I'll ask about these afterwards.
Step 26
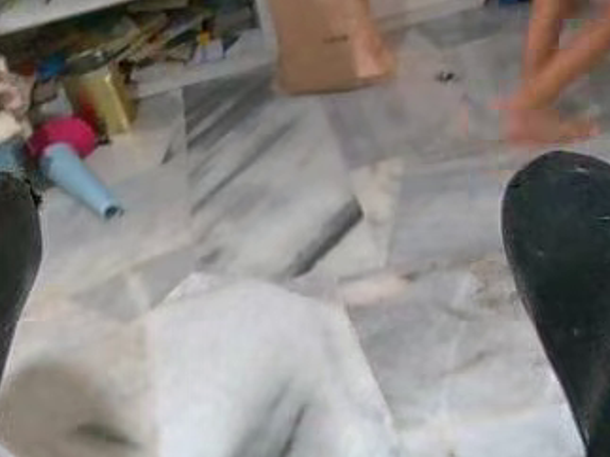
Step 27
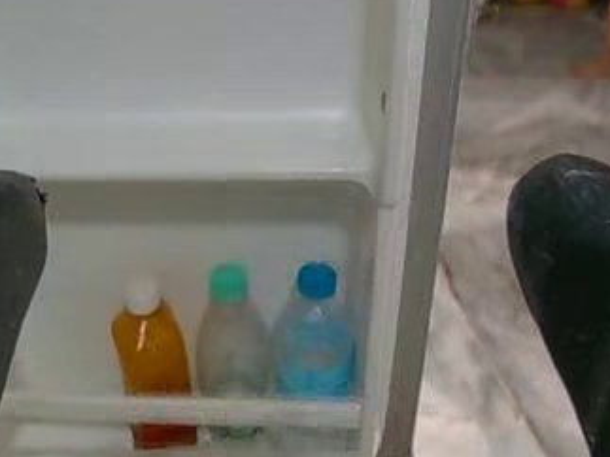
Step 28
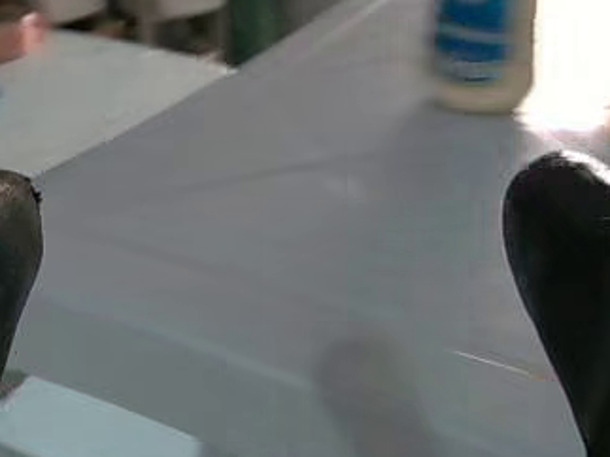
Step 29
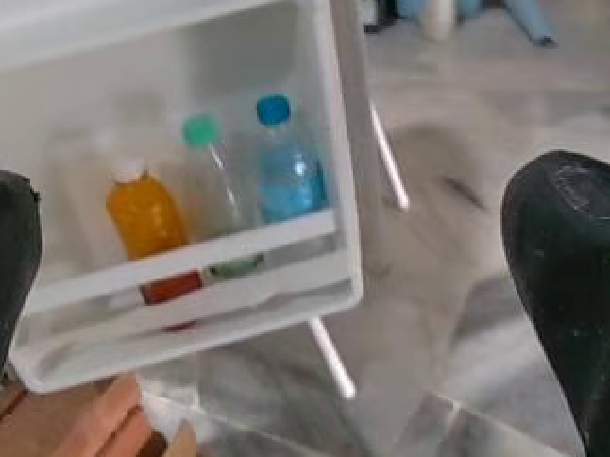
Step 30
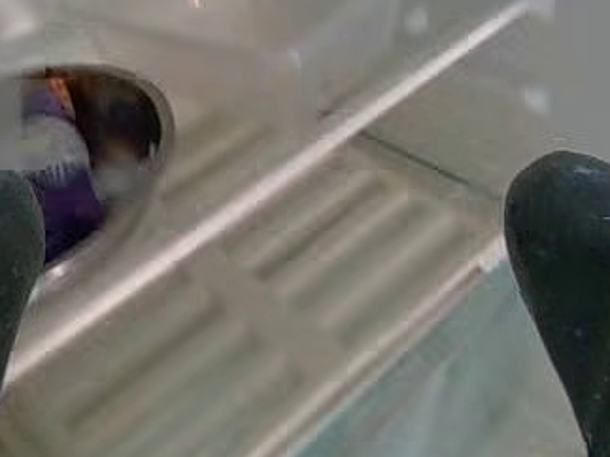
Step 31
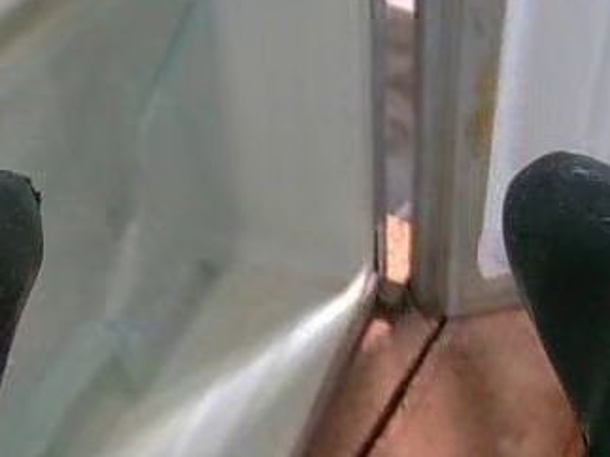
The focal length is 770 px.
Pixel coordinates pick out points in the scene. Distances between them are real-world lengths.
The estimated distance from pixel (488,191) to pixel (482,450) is 0.15 m.
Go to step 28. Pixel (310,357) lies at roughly 0.24 m from the camera.
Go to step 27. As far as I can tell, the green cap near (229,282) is 0.59 m from the camera.
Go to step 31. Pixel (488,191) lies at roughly 0.41 m from the camera.
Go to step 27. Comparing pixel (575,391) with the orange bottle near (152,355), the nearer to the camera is pixel (575,391).
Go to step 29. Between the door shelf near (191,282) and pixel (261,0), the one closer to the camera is pixel (261,0).
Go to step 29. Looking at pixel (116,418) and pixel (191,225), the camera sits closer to pixel (191,225).
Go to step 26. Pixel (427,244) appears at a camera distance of 1.30 m.
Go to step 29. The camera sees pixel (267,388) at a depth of 1.08 m.
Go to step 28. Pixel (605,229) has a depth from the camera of 0.08 m.
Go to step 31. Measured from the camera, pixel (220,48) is 0.38 m away.
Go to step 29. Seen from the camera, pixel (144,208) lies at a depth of 0.69 m.
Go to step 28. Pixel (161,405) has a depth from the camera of 0.25 m.
